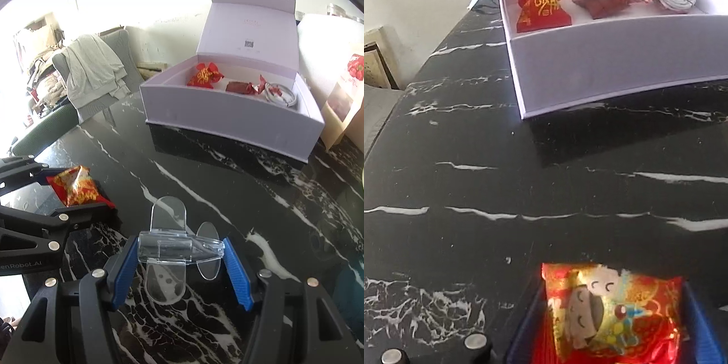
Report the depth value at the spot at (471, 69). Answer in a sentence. The estimated depth of the spot at (471, 69) from the camera is 9.9 inches.
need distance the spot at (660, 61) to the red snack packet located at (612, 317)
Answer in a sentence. The straight-line distance between the spot at (660, 61) and the red snack packet located at (612, 317) is 6.5 inches.
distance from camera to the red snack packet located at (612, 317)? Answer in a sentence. From the lens, the red snack packet located at (612, 317) is about 3.6 inches away.
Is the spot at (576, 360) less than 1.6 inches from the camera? no
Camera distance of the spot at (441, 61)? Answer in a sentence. The spot at (441, 61) has a depth from the camera of 10.9 inches.
